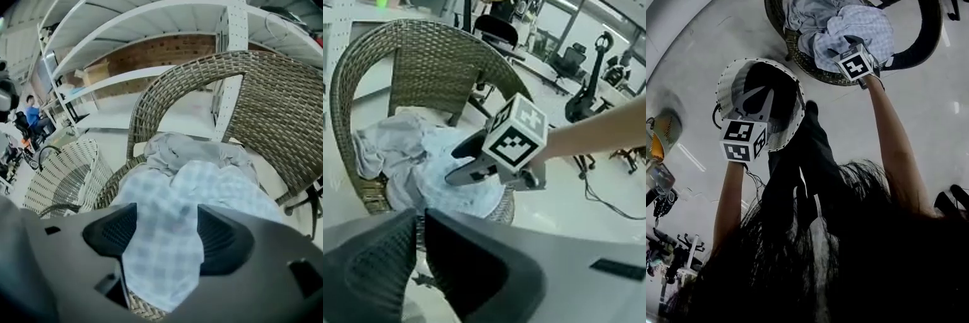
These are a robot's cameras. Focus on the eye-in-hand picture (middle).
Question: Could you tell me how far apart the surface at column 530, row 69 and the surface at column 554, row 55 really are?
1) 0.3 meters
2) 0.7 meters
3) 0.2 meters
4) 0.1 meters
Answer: 2

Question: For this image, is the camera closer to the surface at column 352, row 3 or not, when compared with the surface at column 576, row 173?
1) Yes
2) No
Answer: 1

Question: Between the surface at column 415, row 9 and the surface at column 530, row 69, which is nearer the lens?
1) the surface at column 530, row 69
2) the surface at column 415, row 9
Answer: 2

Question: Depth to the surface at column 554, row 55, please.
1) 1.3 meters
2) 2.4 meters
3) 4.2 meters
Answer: 3

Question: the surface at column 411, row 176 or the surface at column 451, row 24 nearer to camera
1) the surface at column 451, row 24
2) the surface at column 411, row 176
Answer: 2

